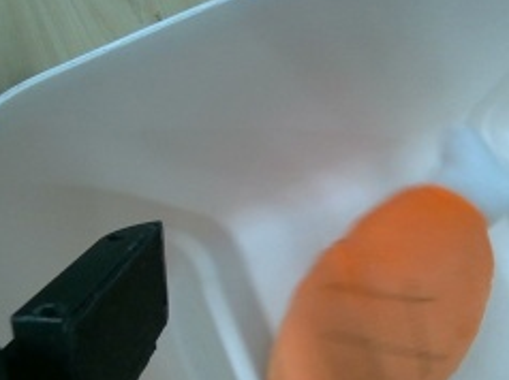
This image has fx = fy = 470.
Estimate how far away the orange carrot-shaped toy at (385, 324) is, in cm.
20.3
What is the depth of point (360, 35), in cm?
16.7
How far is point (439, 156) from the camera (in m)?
0.266
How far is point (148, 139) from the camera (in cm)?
15.7
